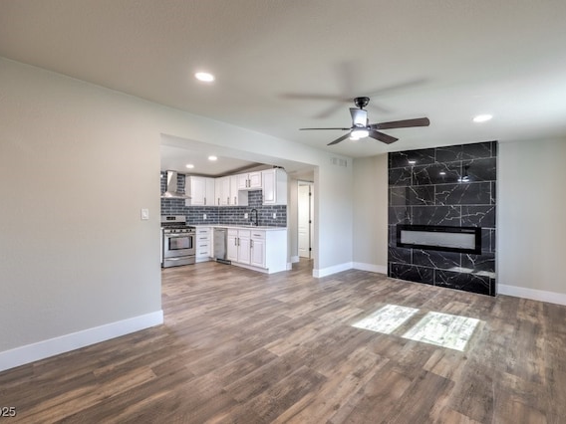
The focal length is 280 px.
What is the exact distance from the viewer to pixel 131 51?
208 centimetres

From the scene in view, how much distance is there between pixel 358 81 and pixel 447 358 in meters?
2.64

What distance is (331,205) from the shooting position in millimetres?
5759

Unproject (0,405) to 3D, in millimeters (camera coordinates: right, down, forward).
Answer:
(-1888, 1293, 1810)

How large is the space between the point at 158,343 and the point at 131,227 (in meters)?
1.23

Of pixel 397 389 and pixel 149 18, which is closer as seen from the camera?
pixel 149 18

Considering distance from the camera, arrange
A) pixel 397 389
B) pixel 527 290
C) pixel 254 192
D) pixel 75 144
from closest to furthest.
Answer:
pixel 397 389, pixel 75 144, pixel 527 290, pixel 254 192

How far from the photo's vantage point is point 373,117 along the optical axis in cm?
348

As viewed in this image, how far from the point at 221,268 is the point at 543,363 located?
5426 millimetres

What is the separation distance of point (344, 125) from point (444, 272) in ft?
10.4

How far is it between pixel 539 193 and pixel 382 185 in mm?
2468

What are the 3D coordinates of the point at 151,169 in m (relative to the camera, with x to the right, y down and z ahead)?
(-1.48, -0.48, 3.08)

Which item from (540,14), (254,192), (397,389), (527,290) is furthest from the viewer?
(254,192)

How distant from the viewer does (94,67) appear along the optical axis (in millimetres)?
2320

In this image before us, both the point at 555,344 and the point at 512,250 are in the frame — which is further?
the point at 512,250

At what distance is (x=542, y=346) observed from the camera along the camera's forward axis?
2.76 meters

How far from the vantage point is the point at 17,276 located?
7.49ft

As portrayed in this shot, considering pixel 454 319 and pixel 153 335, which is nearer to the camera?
pixel 153 335

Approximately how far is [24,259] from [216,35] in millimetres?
2422

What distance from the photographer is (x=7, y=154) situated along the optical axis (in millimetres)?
2245

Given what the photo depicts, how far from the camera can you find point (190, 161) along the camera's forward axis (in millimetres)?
6090

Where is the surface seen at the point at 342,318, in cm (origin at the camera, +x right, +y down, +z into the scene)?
(72, 130, 338)

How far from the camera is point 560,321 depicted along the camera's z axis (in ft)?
11.3
